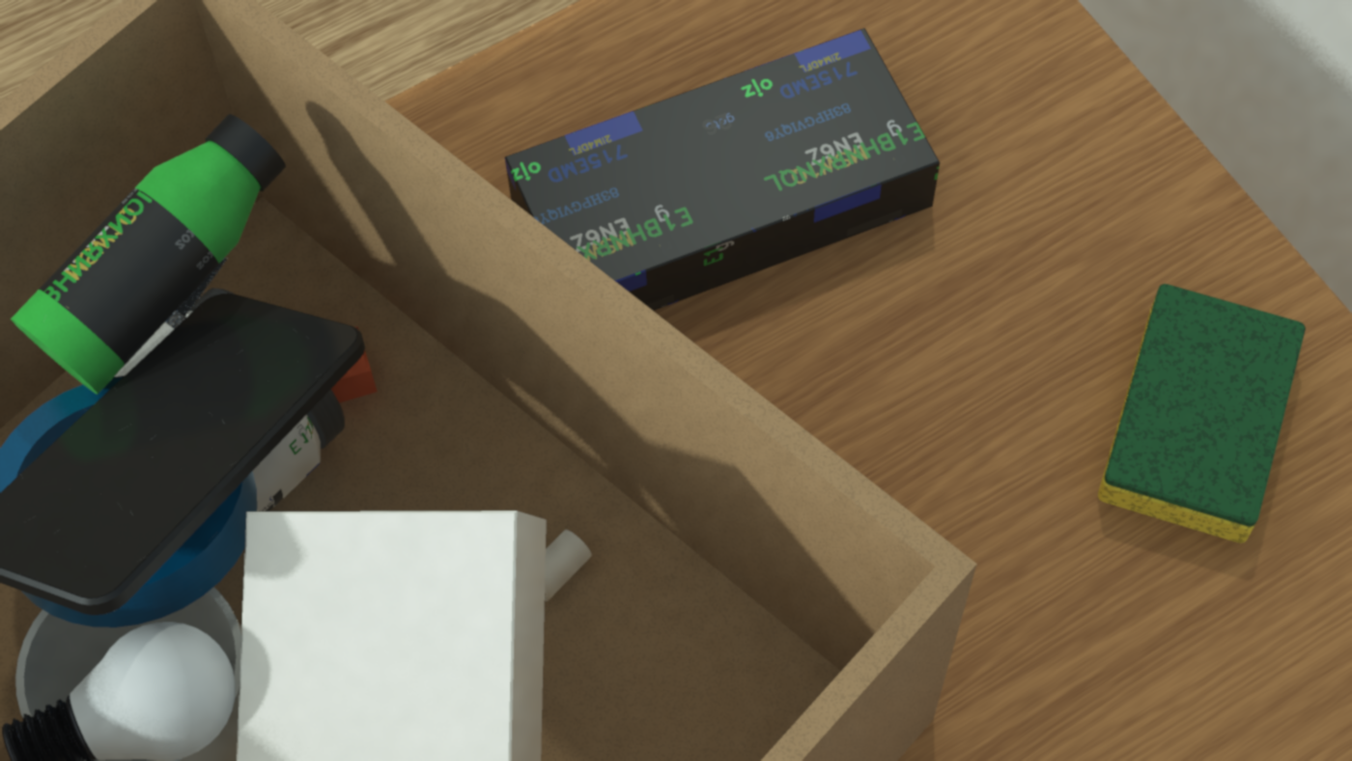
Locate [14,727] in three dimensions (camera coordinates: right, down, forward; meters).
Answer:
(-0.233, 0.123, 0.787)

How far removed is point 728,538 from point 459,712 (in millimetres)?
167

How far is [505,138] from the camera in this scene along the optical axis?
1048 millimetres

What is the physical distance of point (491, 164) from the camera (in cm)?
104.2

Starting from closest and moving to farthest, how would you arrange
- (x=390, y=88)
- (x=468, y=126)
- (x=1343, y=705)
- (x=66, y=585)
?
(x=66, y=585), (x=1343, y=705), (x=468, y=126), (x=390, y=88)

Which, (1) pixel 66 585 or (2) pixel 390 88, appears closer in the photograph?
(1) pixel 66 585

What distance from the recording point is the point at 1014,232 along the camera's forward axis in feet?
3.350

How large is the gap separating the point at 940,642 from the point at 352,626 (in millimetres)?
211

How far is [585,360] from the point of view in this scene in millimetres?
872

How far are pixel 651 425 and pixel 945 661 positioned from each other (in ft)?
0.477

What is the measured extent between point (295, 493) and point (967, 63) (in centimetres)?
37.7

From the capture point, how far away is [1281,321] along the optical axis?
971 mm

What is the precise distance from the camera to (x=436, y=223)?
2.895 ft

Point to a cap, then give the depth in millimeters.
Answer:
(563, 561), 932 millimeters

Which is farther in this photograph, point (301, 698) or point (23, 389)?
point (23, 389)

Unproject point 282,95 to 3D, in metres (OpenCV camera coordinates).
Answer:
(-0.160, -0.116, 0.904)

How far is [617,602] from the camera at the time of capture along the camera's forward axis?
0.940 metres

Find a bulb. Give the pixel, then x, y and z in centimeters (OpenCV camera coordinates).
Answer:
(135,702), at (-18.8, 11.2, 77.5)

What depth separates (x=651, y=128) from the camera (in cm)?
100.3
